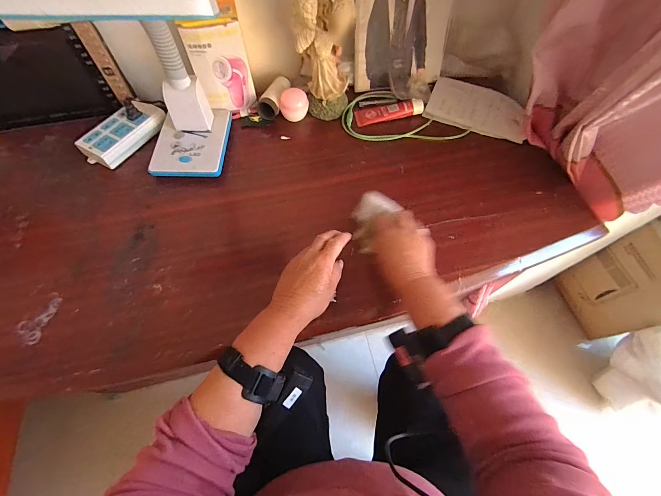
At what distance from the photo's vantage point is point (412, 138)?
0.606 m

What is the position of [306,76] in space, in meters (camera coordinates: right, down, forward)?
(-0.052, -0.374, 0.664)

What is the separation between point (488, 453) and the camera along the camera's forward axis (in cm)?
29.1

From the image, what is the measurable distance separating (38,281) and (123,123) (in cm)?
31.4

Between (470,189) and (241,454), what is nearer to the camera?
(241,454)

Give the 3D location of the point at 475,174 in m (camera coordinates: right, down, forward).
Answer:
(0.275, -0.139, 0.577)

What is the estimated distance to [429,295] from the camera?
38.7cm

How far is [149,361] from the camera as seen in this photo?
419 millimetres

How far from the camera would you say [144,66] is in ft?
2.108

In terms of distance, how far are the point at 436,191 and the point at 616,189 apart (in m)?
0.298

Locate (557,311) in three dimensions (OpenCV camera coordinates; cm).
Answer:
(79.9, 22.3, 107.0)

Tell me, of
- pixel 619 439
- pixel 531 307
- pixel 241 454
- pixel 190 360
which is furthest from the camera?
pixel 619 439

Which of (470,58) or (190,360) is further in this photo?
(470,58)

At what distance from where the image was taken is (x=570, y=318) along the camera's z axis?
1051 mm

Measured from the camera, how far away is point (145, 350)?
426 millimetres

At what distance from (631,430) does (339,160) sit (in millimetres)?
1684

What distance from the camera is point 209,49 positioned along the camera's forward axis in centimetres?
52.0

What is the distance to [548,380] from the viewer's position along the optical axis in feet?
3.431

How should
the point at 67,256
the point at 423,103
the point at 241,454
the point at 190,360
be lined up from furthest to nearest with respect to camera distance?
the point at 423,103 > the point at 67,256 > the point at 190,360 > the point at 241,454

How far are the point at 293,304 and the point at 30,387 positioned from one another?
1.259ft

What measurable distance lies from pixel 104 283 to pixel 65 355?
0.350 ft

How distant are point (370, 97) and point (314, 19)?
20.9 centimetres
